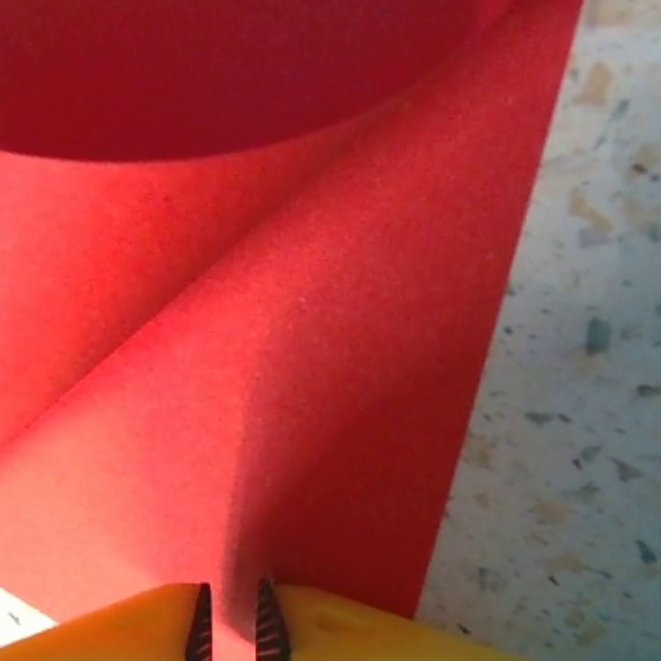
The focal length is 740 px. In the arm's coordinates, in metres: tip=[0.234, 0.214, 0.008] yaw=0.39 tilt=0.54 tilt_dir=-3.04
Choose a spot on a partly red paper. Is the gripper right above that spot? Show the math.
Partly red paper: pixel (95, 379)
Where the gripper would land: (243, 612)
Error right in the image ≈ -0.021 m
Error up in the image ≈ 0.029 m
Image right, in the arm's axes = (cos(yaw), sin(yaw)) = (cos(0.39), sin(0.39)) = (0.925, 0.380)
Image up, in the arm's axes = (-sin(yaw), cos(yaw)) = (-0.380, 0.925)
Move = error right × image right + error up × image up = -0.021 × (0.925, 0.380) + 0.029 × (-0.380, 0.925) = (-0.030, 0.019) m
Goal = tip + move = (0.234, 0.214) + (-0.030, 0.019) = (0.204, 0.233) m
Distance to move = √((-0.030)² + 0.019²) = 0.036 m
Lined up (within 0.02 m)? 0.036 ≥ 0.02, so no
